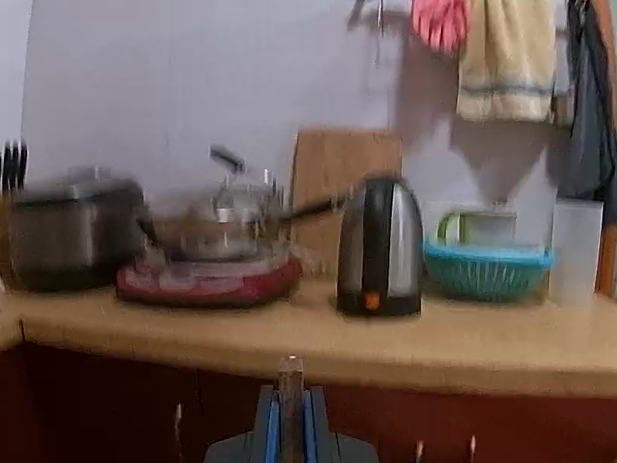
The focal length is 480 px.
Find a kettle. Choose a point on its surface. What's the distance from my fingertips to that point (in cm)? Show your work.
Where the fingertips would meet: at (291, 408), depth ≈ 13.1 cm
Kettle: at (379, 241), depth ≈ 72.5 cm
Ahead = object depth - fingertip depth = 72.5 - 13.1 = 59.4 cm
Right of the fingertips ≈ 13.4 cm
Down from the fingertips ≈ -10.2 cm
Distance = √(ahead² + right² + down²) = √(59.4² + 13.4² + (-10.2)²) = 61.7 cm
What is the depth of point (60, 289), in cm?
88.1
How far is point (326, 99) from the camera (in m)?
1.11
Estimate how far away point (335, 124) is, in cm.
112.0
